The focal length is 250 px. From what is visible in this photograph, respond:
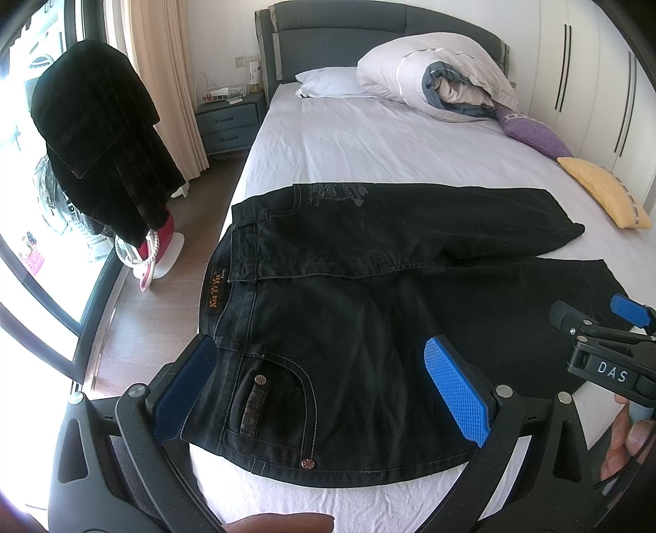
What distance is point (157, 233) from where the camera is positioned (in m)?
0.935

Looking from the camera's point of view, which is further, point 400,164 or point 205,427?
point 400,164

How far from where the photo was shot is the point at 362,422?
7.41 inches

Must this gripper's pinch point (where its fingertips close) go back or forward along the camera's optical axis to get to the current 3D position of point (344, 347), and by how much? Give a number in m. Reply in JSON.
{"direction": "forward", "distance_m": 0.108}

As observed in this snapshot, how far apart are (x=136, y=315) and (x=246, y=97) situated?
1.608m

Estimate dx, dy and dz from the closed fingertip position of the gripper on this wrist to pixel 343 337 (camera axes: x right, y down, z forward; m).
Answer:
(0.021, 0.035, 0.116)

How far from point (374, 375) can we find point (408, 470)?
98 mm

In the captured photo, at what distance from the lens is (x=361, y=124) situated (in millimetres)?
763

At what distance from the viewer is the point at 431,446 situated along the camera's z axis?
16.6cm

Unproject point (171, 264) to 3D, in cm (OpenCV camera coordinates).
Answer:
(-74.0, -1.6, 108.4)

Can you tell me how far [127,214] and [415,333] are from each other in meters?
0.908

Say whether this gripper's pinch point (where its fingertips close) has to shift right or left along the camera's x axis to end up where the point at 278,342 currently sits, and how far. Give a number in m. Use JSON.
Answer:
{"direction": "left", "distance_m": 0.044}

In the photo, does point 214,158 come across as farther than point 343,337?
Yes

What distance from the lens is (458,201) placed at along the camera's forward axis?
416mm

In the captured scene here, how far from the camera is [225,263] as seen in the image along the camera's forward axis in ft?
1.025

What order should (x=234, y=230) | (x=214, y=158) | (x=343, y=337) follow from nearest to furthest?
(x=343, y=337) → (x=234, y=230) → (x=214, y=158)

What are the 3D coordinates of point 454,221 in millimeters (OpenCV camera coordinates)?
(212, -75, 367)

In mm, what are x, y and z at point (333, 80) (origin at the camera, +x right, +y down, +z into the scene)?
(64, -1051, 1149)

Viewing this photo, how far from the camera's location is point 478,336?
237mm

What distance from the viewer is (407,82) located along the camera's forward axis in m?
0.794

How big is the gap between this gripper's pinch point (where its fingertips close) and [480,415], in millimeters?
89

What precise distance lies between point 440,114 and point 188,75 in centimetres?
180.1

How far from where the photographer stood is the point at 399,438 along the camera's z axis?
0.572 ft

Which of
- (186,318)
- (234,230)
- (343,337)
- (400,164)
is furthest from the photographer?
(186,318)

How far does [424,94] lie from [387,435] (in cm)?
105.4

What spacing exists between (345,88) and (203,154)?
1130 millimetres

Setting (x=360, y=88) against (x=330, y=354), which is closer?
(x=330, y=354)
